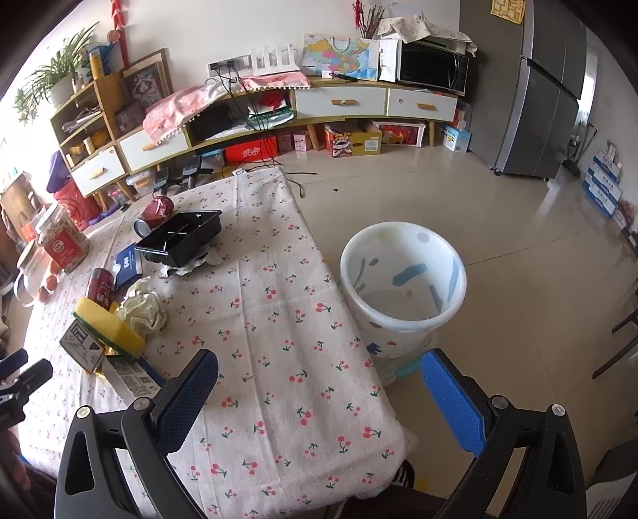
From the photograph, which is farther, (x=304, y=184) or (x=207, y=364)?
(x=304, y=184)

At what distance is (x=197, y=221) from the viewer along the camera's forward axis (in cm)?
36.7

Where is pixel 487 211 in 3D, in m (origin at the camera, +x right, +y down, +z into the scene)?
(0.768, -0.319, 0.910)

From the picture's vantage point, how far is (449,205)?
92.3 centimetres

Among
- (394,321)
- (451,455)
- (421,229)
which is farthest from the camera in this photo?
(451,455)

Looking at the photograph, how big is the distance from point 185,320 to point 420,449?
1.781ft

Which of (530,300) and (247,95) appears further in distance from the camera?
(247,95)

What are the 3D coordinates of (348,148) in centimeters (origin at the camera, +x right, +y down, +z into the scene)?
(14.2, -68.4, 113.1)

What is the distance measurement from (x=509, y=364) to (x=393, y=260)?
49.3 centimetres

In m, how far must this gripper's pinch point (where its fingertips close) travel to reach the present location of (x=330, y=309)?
0.161

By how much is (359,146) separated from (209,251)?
1096 millimetres

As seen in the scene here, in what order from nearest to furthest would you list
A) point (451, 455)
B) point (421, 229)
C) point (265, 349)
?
point (265, 349) < point (421, 229) < point (451, 455)

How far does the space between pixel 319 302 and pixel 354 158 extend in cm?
110.7

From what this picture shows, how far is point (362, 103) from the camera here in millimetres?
1006

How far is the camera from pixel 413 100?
100.2cm

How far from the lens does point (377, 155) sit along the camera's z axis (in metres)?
1.188

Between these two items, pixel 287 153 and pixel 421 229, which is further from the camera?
pixel 287 153

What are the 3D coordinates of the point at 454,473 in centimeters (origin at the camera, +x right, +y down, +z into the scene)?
(31.7, 45.3, 38.1)

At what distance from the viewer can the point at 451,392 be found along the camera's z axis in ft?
0.252

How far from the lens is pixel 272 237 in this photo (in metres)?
0.366

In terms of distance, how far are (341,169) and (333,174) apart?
6.0 centimetres

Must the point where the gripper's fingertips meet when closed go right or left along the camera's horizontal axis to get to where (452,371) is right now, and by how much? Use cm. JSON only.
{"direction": "right", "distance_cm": 5.2}

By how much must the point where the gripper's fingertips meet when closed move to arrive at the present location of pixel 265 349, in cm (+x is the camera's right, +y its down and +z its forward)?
(-6.1, 3.9, 12.8)

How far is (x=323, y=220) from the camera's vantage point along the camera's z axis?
86.4 centimetres

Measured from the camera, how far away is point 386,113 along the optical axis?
3.506 ft

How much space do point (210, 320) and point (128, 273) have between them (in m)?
0.193

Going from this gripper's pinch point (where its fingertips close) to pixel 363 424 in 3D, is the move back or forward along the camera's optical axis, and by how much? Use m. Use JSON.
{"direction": "forward", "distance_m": 0.080}
